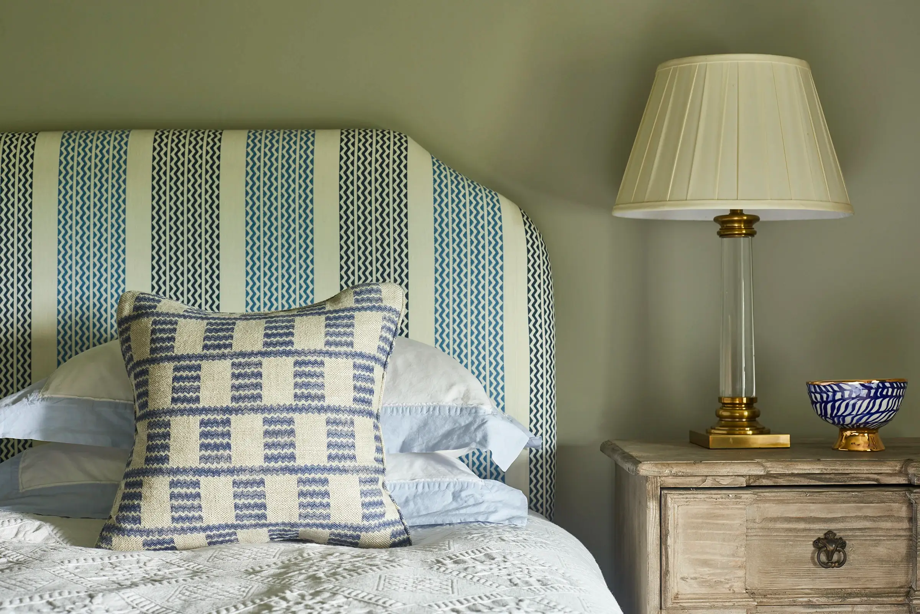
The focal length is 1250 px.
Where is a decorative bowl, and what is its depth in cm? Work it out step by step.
Location: (858, 409)
Opposite edges: (812, 406), (897, 411)
Apparent size = sqrt((897 - 812)**2 + (411 - 406)**2) = 85 px
True size ~ 14.0 cm
Distance = focal length * true size / apparent size = 1250 * 14.0 / 85 = 205.9 cm
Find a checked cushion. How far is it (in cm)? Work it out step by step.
Location: (257, 425)
Opposite edges: (124, 474), (381, 380)
Apparent size = sqrt((381 - 124)**2 + (474 - 380)**2) = 274 px
True size ~ 38.0 cm
Distance = focal length * true size / apparent size = 1250 * 38.0 / 274 = 173.4 cm
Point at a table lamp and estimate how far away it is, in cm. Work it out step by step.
Location: (735, 184)
Opposite edges: (732, 54), (741, 446)
Apparent size = sqrt((741 - 732)**2 + (446 - 54)**2) = 392 px
True size ~ 64.6 cm
Distance = focal length * true size / apparent size = 1250 * 64.6 / 392 = 206.0 cm
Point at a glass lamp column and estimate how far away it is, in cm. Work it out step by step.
Location: (738, 345)
Opposite edges: (736, 209), (738, 446)
Apparent size = sqrt((738 - 736)**2 + (446 - 209)**2) = 237 px
True size ~ 40.7 cm
Distance = focal length * true size / apparent size = 1250 * 40.7 / 237 = 214.7 cm
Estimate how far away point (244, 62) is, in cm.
233.4
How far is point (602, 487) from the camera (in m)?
2.35
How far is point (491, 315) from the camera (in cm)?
222.0
